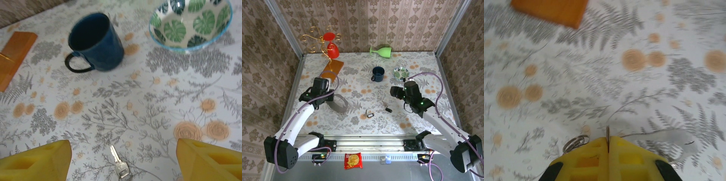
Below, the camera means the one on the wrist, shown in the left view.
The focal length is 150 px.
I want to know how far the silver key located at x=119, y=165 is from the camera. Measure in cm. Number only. 24.1
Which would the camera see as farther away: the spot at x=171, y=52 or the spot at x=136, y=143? spot at x=171, y=52
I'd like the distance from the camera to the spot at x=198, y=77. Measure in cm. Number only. 24.9
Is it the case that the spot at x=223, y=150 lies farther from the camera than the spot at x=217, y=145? nope
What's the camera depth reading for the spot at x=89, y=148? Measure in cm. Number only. 27.2
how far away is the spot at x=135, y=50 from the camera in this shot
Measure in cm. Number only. 32.1
